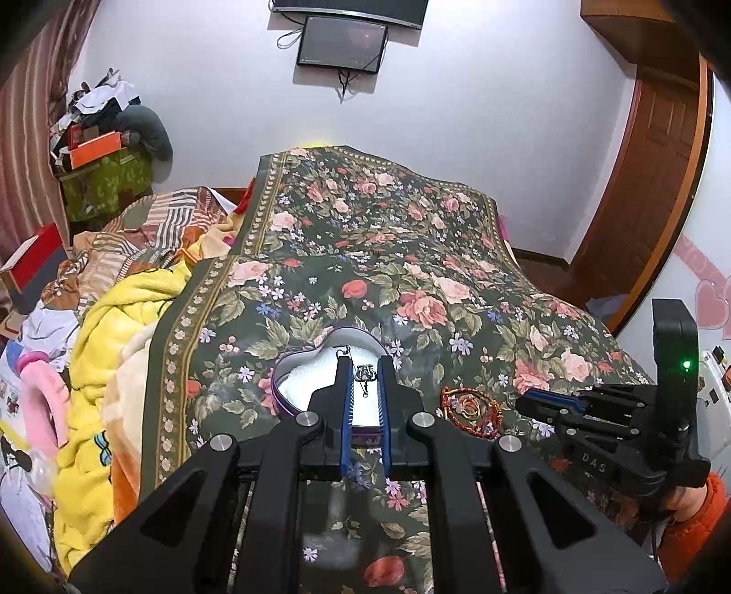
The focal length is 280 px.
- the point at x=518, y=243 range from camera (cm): 186.7
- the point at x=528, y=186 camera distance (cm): 155.0
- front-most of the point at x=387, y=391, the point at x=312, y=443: point at x=312, y=443
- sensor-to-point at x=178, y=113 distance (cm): 100.6
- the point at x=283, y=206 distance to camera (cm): 53.3
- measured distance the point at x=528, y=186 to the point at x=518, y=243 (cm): 47.0
